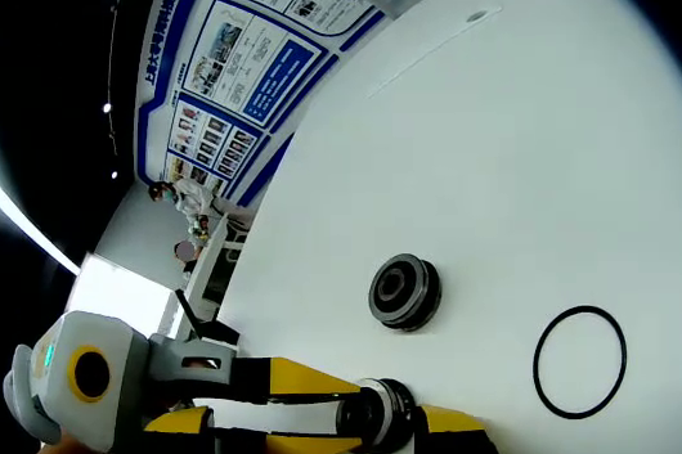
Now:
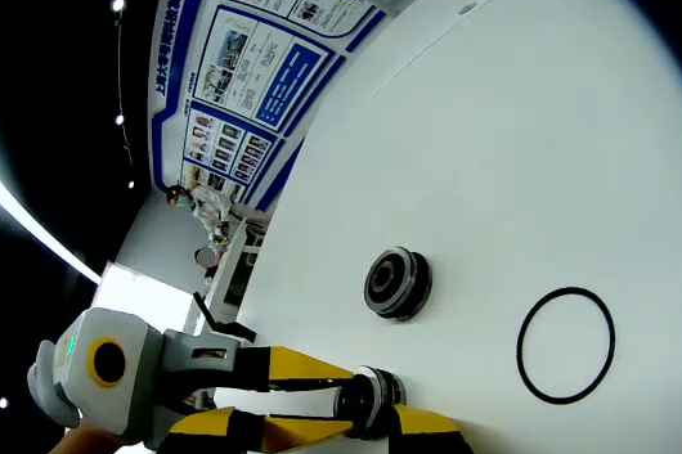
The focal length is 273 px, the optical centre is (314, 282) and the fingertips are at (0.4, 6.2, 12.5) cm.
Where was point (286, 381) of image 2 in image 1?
[288, 395]
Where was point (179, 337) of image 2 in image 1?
[166, 343]
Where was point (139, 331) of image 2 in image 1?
[124, 337]
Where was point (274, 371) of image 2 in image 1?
[276, 384]
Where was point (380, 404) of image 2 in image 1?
[391, 418]
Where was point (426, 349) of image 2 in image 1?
[437, 359]
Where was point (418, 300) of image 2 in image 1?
[429, 310]
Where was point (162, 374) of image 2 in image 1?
[149, 384]
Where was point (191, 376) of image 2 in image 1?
[180, 386]
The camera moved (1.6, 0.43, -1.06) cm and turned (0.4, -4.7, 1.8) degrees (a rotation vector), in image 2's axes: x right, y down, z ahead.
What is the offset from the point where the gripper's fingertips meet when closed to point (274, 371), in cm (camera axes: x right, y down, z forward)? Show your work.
In image 1: (276, 384)
Lens distortion: small
With the camera's turn undone = (276, 384) rotated by (-0.4, 4.7, -1.8) degrees = (302, 386)
Disparity in x = 302 - 274 = 28 px
Pixels from centre = 302 - 314 = -12 px
Depth = (focal length * move right - pixels from centre * move ahead) / disparity = (273 * 1.6 - (-12) * (-1.06)) / 28 = (436.8 - 12.72) / 28 = 424.08 / 28 = 15.1 cm
Right of the camera: about -2.3 cm
Down from the camera: about 5.1 cm
Offset = (right, down, depth) - fingertips = (-2.3, 5.1, 15.1) - (0.4, 6.2, 12.5) = (-2.7, -1.1, 2.6) cm
Between the fingers? no
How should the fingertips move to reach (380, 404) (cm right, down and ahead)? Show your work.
In image 1: (391, 418)
Lens distortion: too large to triangulate
Depth by eye: about 12.1 cm
Right of the camera: about 3.2 cm
Down from the camera: about 5.9 cm
Offset = (right, down, depth) - fingertips = (3.2, 5.9, 12.1) - (0.4, 6.2, 12.5) = (2.8, -0.3, -0.4) cm
Between the fingers? maybe
